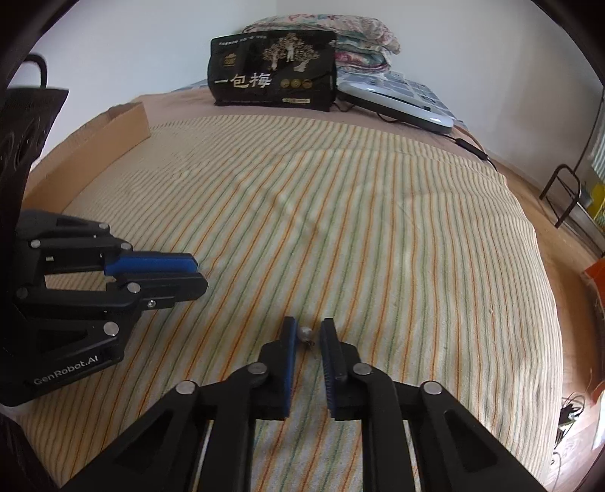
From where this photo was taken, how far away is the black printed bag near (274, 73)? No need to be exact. 296 millimetres
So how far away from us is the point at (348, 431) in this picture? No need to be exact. 90 millimetres
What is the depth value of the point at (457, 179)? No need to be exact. 220 millimetres
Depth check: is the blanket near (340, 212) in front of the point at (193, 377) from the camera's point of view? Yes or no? No
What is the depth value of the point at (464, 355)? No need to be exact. 111 millimetres
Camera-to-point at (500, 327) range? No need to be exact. 121 millimetres
